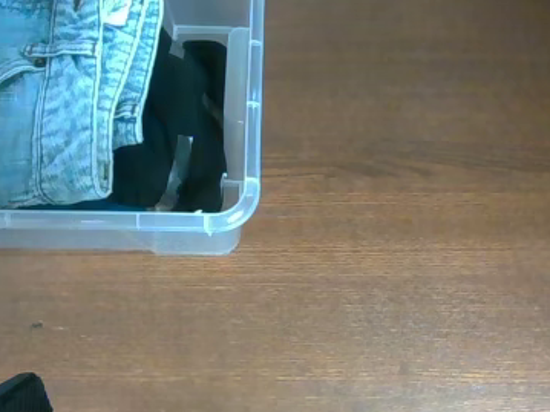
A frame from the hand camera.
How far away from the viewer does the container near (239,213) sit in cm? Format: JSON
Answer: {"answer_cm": 31.1}
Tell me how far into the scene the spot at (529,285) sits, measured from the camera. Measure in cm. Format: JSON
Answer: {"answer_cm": 43.6}
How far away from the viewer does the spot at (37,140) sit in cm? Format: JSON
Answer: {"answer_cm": 35.0}
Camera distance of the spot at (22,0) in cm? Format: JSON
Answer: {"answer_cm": 38.1}
